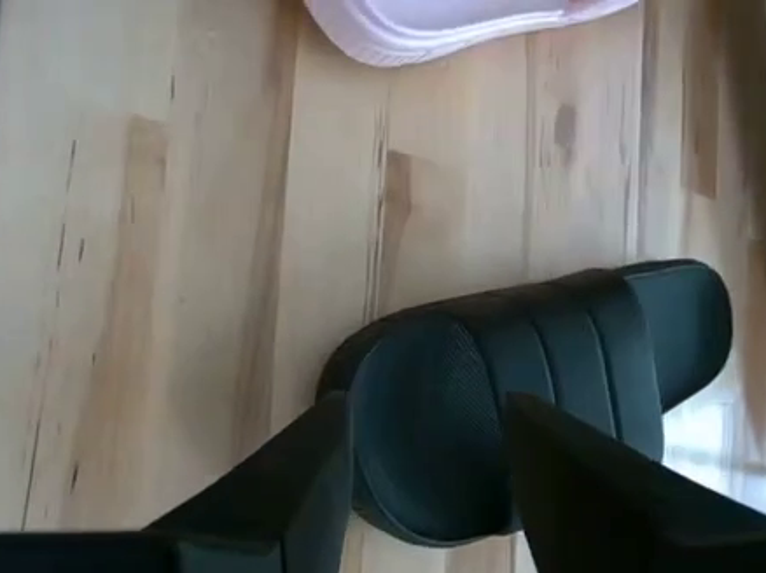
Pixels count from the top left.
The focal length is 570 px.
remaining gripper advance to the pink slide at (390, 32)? 13.6 cm
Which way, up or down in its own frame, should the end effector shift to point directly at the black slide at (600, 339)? Down
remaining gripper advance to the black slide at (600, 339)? 12.1 cm
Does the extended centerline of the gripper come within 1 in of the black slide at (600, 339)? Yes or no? No
